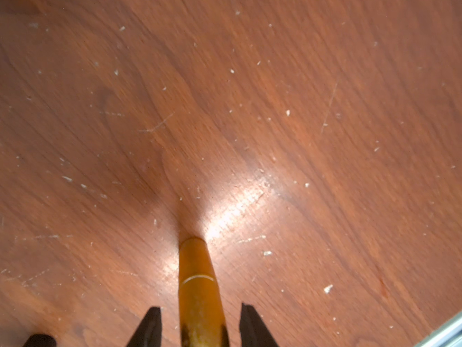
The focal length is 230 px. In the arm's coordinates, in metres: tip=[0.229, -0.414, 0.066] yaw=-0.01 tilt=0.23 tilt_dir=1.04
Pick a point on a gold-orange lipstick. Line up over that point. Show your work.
Gold-orange lipstick: at (198, 291)
Spot straight below the gripper: (203, 313)
Error right in the picture ~ -0.002 m
Error up in the picture ~ 0.006 m
Picture right, in the arm's axes = (cos(yaw), sin(yaw)) = (cos(-0.01), sin(-0.01)) = (1.000, -0.010)
Picture up, in the arm's axes = (-sin(yaw), cos(yaw)) = (0.010, 1.000)
Move = error right * picture right + error up * picture up = -0.002 * (1.000, -0.010) + 0.006 * (0.010, 1.000) = (-0.002, 0.006) m
New position = tip + move = (0.229, -0.414) + (-0.002, 0.006) = (0.227, -0.408) m
Length of the move = sqrt((-0.002)**2 + 0.006**2) = 0.006 m
Lined up before moving (within 0.02 m)? 0.006 < 0.02, so yes
